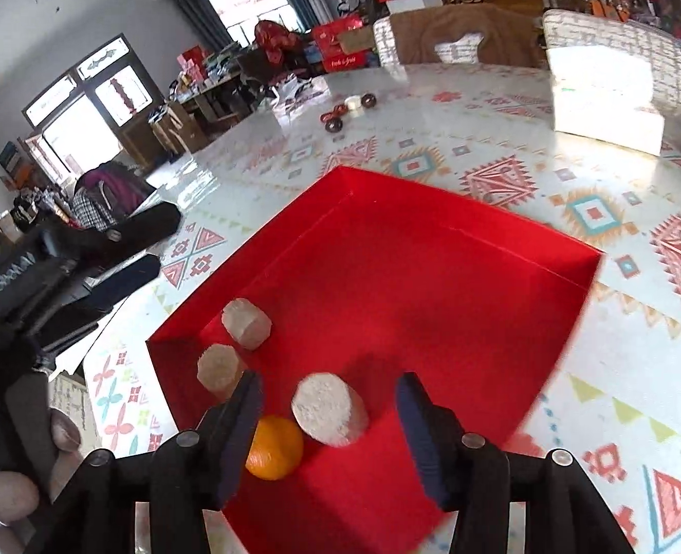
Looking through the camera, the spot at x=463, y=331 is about 17.5 centimetres away.
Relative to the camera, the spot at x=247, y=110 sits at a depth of 339.1 centimetres.
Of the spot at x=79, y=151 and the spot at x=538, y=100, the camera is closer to the spot at x=538, y=100.
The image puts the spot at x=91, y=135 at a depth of 330.3 centimetres.
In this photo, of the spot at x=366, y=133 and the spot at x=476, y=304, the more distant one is the spot at x=366, y=133.
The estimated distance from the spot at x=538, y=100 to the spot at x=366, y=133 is 26.5 centimetres.
